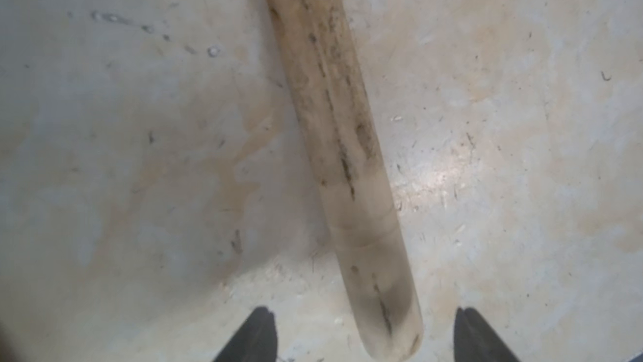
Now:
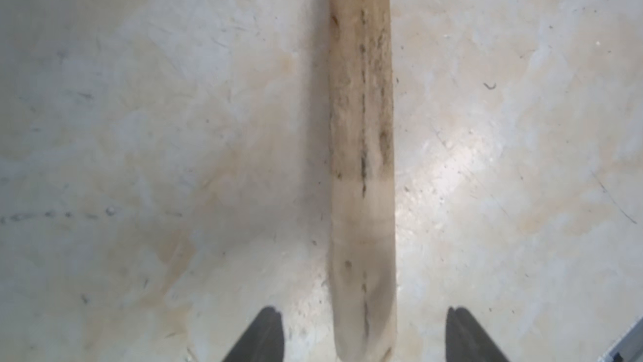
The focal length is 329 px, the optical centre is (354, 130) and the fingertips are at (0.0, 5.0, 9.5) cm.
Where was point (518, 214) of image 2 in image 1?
[583, 211]
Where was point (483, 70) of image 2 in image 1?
[605, 58]
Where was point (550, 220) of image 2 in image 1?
[608, 228]
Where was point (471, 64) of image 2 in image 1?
[597, 48]
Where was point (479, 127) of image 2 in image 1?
[582, 113]
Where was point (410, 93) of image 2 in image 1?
[537, 53]
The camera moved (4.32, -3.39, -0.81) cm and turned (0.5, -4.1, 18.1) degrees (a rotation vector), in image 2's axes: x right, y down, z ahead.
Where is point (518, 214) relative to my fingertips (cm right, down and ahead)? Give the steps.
Match in image 1: (583, 211)
Lens distortion: small
Corrected for the turn = (583, 211) rotated by (-0.5, 4.1, -18.1) degrees = (635, 135)
Disparity in x = 635 - 518 = 117 px
Pixels from centre = 635 - 354 = 281 px
Depth = (focal length * move right - pixels from centre * move ahead) / disparity = (329 * 4.32 - 281 * (-0.81)) / 117 = (1421.28 - (-227.61)) / 117 = 1648.89 / 117 = 14.1 cm
Right of the camera ~ 7.0 cm
Down from the camera ~ 3.3 cm
Offset = (right, down, depth) - fingertips = (7.0, 3.3, 14.1) - (0.0, 5.0, 9.5) = (7.0, -1.7, 4.6) cm
If I closed now, would that point be between the fingertips? no
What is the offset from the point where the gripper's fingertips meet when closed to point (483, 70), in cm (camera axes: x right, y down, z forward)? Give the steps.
Match in image 1: (605, 58)
Lens distortion: small
Corrected for the turn = (605, 58) rotated by (-0.5, 4.1, -18.1) degrees = (606, -25)
Disparity in x = 606 - 483 = 123 px
Pixels from centre = 606 - 354 = 252 px
Depth = (focal length * move right - pixels from centre * move ahead) / disparity = (329 * 4.32 - 252 * (-0.81)) / 123 = (1421.28 - (-204.12)) / 123 = 1625.4 / 123 = 13.2 cm
Right of the camera = (x - centre x) * depth / focal length = (483 - 354) * 13.2 / 329 = 5.2 cm
Down from the camera = (y - centre y) * depth / focal length = (70 - 130) * 13.2 / 329 = -2.4 cm
Offset = (right, down, depth) - fingertips = (5.2, -2.4, 13.2) - (0.0, 5.0, 9.5) = (5.2, -7.4, 3.7) cm
If I closed now, would that point be between the fingertips? no
